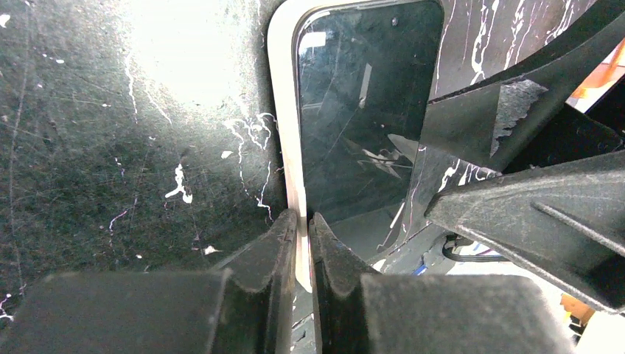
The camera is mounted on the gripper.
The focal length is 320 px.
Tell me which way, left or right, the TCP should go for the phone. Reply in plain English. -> Right.
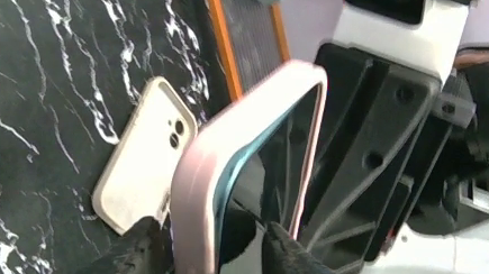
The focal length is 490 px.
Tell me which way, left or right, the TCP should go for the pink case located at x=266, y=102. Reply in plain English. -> Right.
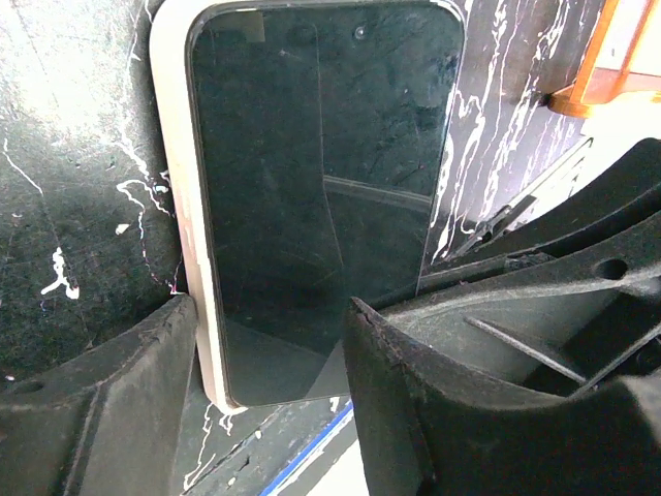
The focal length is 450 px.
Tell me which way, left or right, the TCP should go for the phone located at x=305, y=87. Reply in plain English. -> Right.
